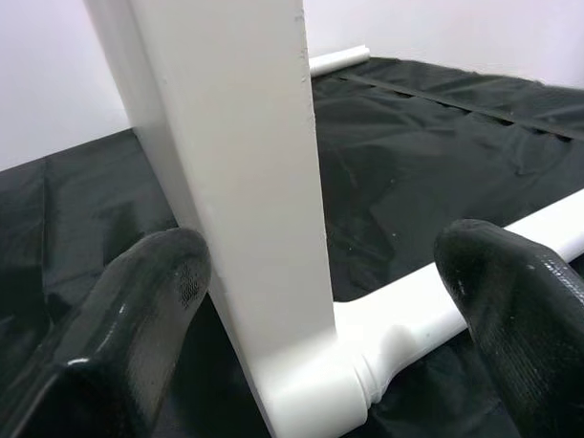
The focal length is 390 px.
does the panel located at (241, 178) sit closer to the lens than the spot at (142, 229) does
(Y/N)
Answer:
Y.
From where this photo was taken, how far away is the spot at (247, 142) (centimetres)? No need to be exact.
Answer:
10
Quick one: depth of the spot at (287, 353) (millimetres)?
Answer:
141
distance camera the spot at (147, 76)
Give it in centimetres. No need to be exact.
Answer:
9
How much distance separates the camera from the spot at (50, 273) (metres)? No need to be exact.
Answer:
0.31
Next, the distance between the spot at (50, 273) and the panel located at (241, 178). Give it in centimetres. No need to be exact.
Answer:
28
